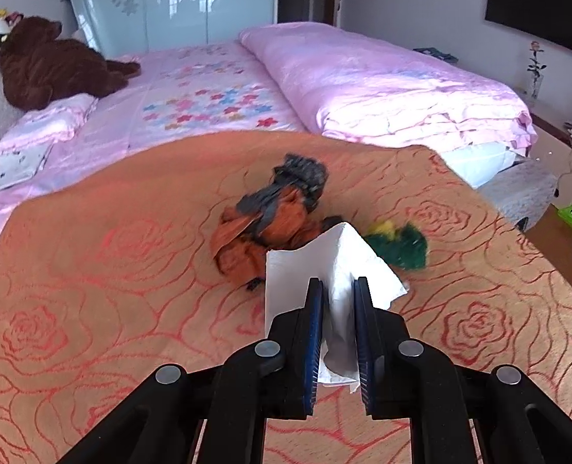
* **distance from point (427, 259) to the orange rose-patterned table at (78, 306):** 305 mm.
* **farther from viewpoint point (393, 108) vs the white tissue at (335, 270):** Point (393, 108).
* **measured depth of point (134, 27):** 2580 mm.
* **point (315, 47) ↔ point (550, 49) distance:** 1547 mm.
